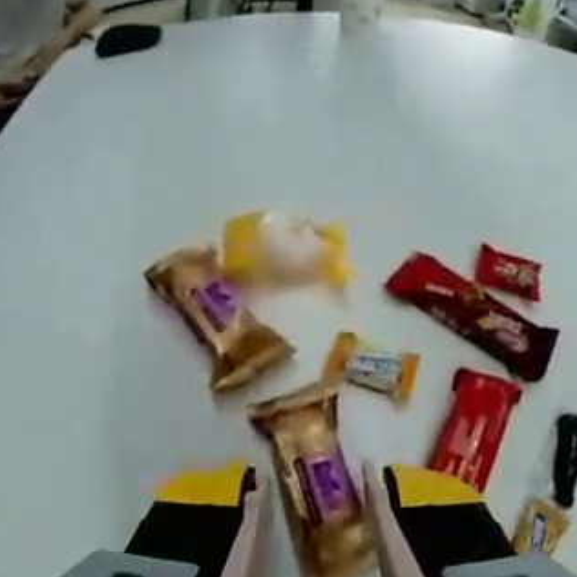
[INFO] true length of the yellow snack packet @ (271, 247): 0.065 metres
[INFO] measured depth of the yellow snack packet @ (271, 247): 0.194 metres
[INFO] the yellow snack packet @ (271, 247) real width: 0.039 metres
